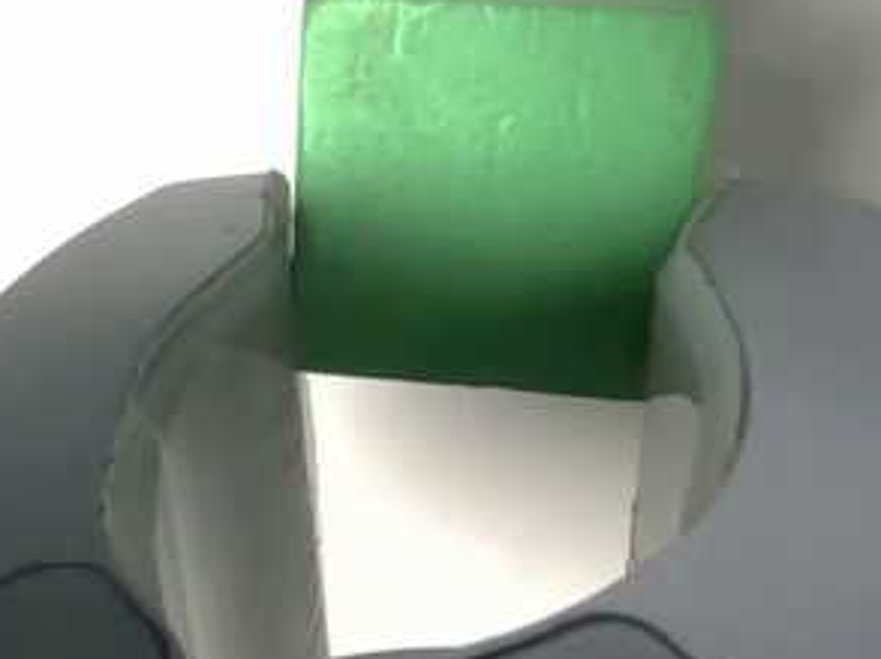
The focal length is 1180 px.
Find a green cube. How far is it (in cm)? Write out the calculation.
Pixel: (503, 112)
Endpoints: (299, 155), (697, 188)
Span in the image = √((697 - 299)² + (188 - 155)²) = 399 px
True span ≈ 3.6 cm
Distance = focal length × true span / span in the image = 1180 × 3.6 / 399 = 10.6 cm
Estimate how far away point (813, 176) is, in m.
0.187
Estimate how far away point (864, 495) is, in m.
0.071
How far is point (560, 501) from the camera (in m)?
0.226
